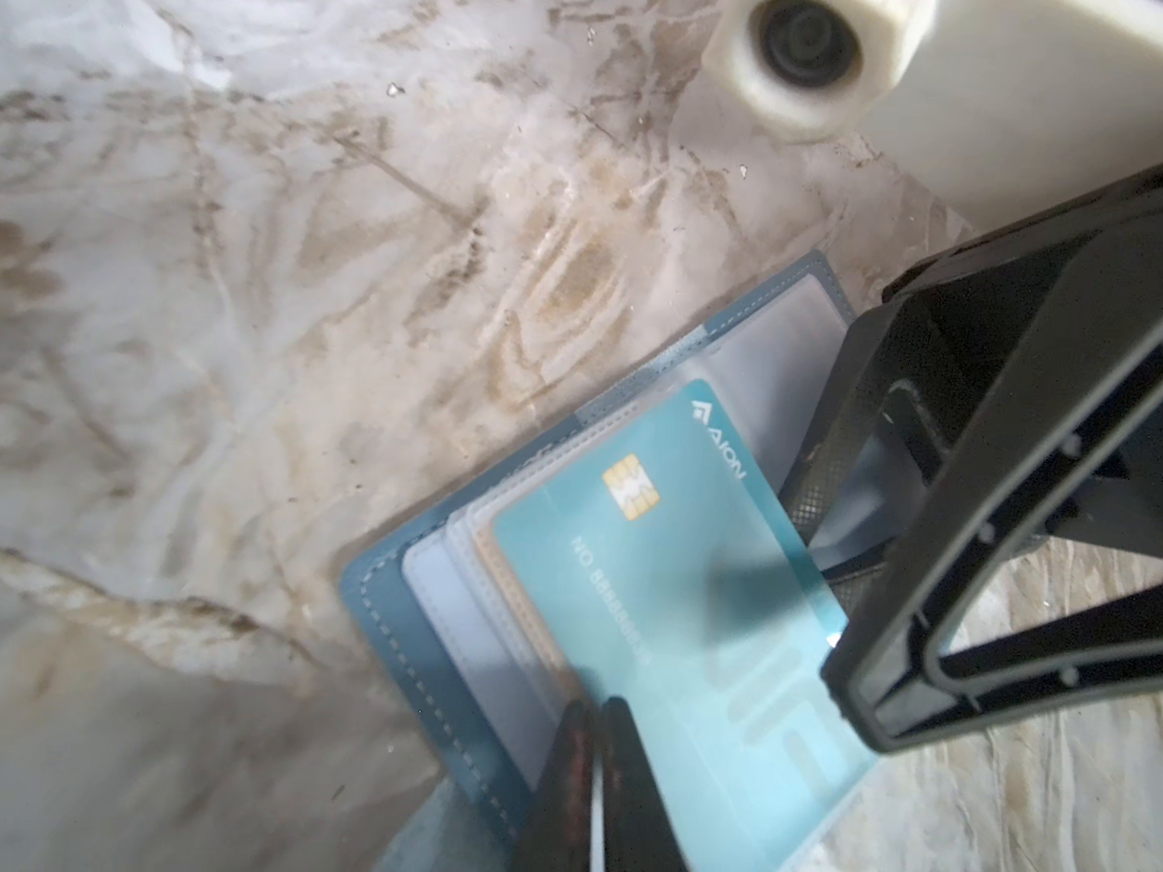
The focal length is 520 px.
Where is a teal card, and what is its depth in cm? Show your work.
Position in the image: (653, 546)
Edge pixels: (592, 447), (821, 825)
Apparent span = √((821 - 592)² + (825 - 447)²) = 442 px
Real span ≈ 8.5 cm
Depth = focal length · real span / apparent span = 520 · 8.5 / 442 = 10.0 cm
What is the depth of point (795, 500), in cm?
11.5
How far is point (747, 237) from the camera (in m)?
0.157
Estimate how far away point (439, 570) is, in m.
0.097
